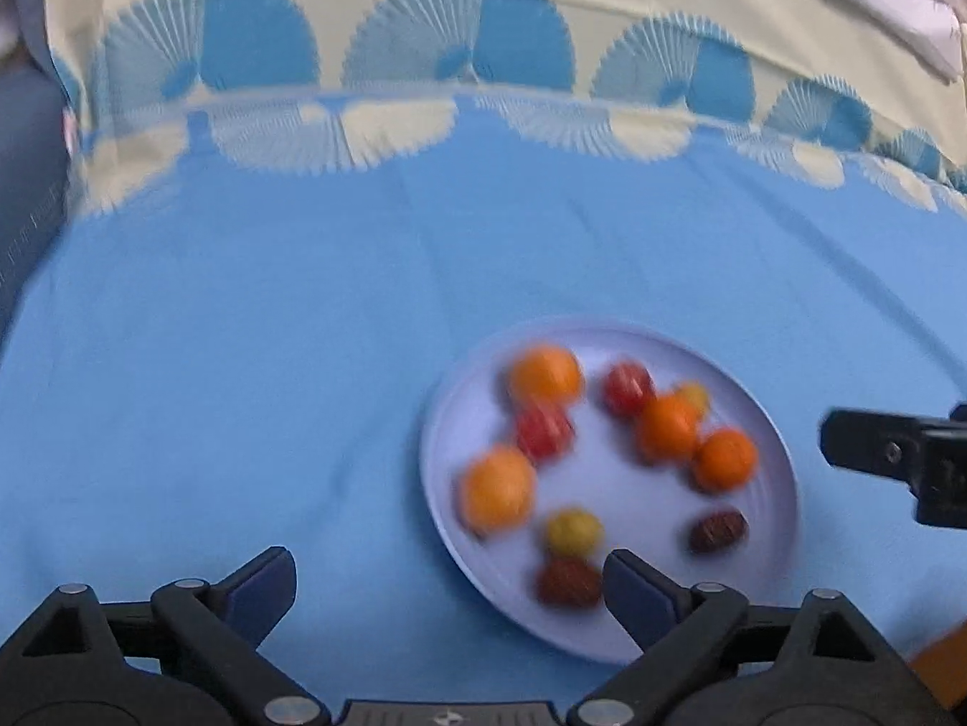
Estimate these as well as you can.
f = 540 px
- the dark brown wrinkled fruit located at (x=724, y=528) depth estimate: 9.2in
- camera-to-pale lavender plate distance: 10.1in
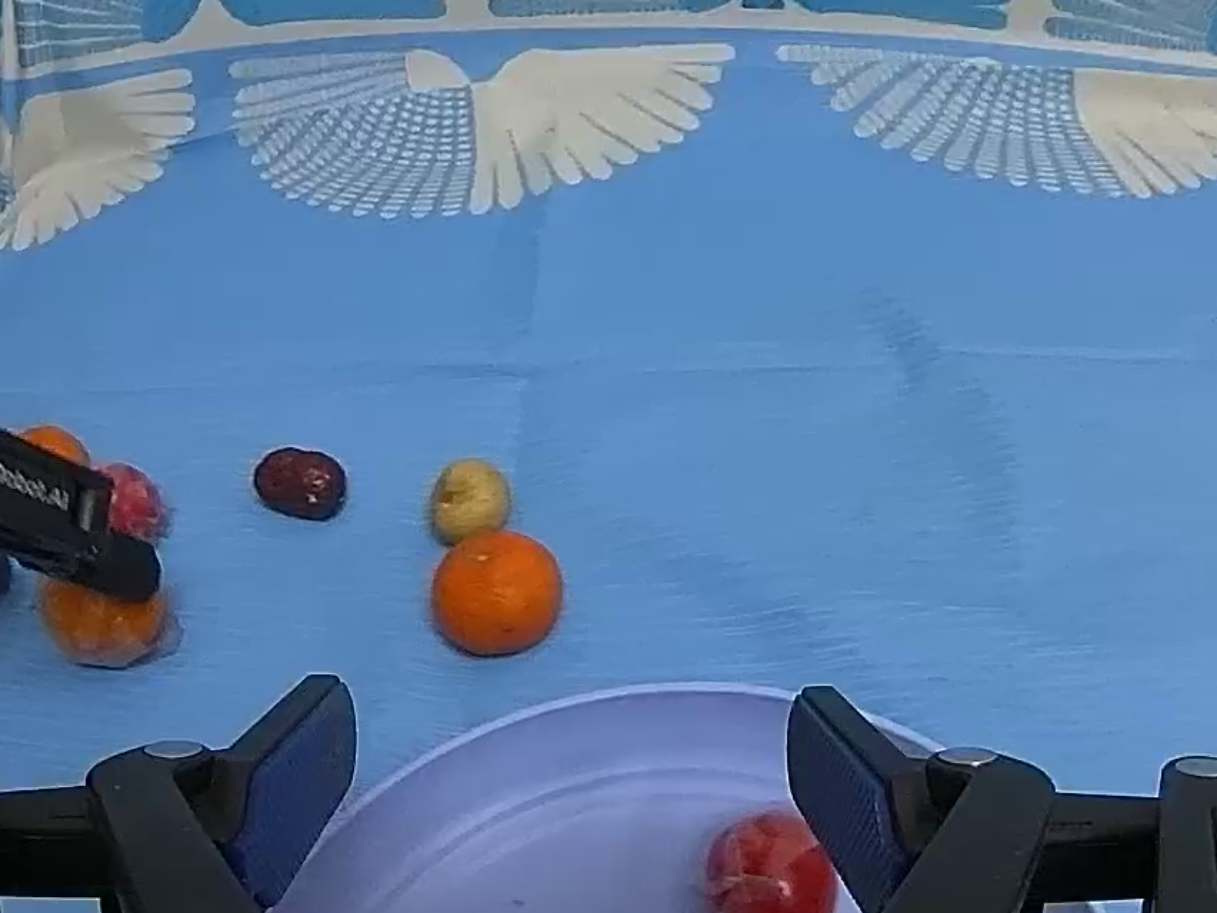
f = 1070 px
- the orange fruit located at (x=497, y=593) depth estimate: 11.5in
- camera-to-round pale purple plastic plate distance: 9.8in
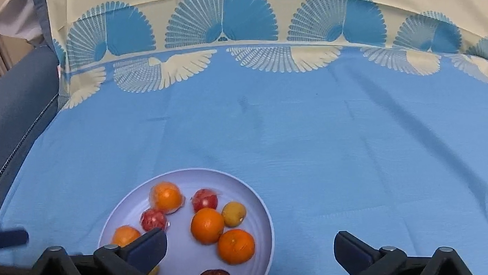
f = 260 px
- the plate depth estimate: 10.1in
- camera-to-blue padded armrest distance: 17.1in
